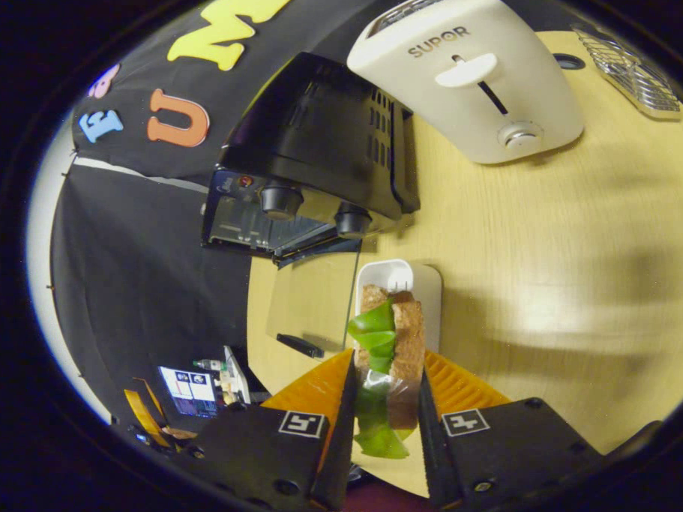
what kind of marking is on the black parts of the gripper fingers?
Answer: each one has a square black and white tag printed on it.
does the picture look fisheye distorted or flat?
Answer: fisheye
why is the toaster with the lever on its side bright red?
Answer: it's not red, it's cream white
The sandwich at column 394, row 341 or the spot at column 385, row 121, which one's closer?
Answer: the sandwich at column 394, row 341
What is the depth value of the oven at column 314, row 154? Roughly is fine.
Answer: Maybe 17 centimeters.
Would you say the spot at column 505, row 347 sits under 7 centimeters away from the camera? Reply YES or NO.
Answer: NO.
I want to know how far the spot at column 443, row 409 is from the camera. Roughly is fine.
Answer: About 7 centimeters from the camera.
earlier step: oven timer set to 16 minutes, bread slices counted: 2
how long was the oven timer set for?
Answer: 16 minutes
